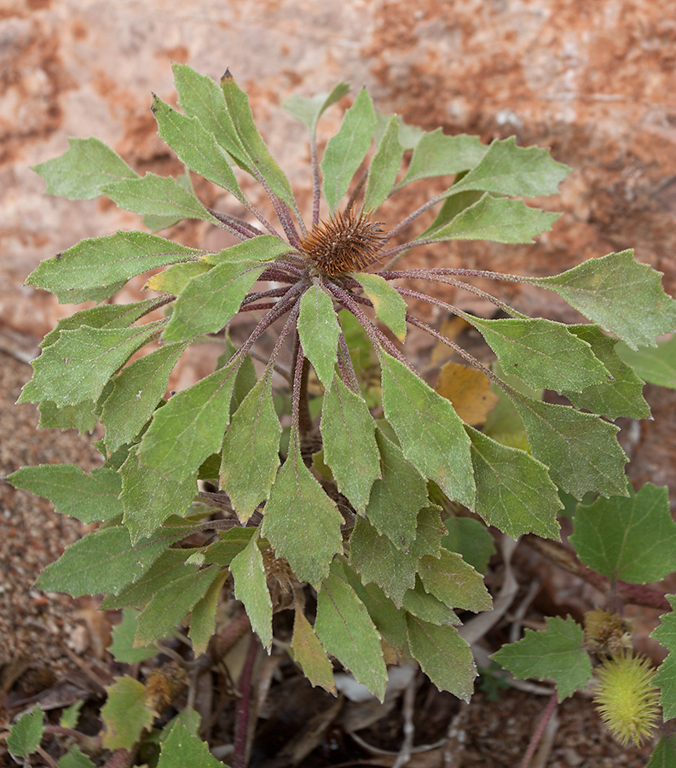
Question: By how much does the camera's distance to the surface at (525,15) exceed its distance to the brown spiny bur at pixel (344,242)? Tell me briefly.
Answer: Estimated 12.3 cm.

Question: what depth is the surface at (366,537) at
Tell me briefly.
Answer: 26.4 cm.

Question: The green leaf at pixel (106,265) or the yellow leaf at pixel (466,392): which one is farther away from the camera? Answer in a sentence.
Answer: The yellow leaf is further away.

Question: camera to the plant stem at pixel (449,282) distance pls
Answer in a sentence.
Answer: It's about 28.4 cm away.

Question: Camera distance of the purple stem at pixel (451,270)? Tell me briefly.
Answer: About 29.0 cm from the camera.

